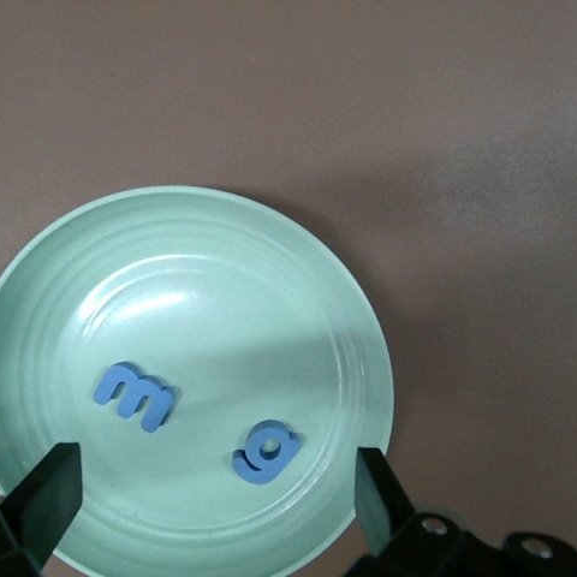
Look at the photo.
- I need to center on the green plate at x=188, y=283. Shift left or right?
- The lateral correction needed for the green plate at x=188, y=283 is to the left.
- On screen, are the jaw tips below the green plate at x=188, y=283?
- Yes.
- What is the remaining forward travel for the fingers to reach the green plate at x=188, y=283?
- Moving straight along its axis, the tool tip reaches the level of the green plate at x=188, y=283 after 2.9 in.
